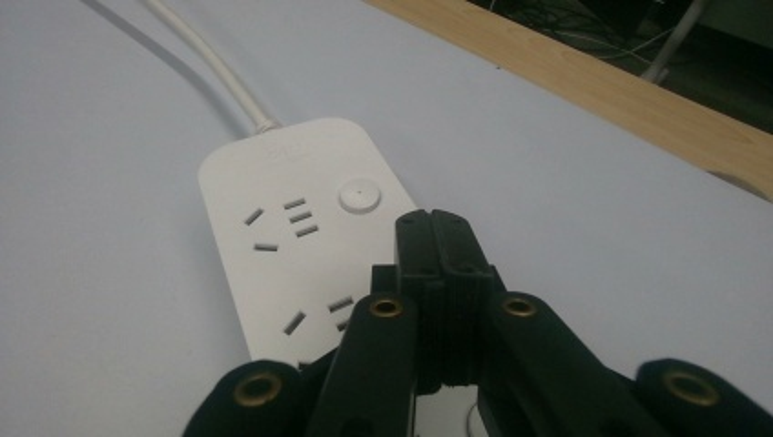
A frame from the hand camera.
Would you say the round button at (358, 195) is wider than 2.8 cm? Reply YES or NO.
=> NO
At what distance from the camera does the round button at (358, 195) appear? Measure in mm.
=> 139 mm, roughly.
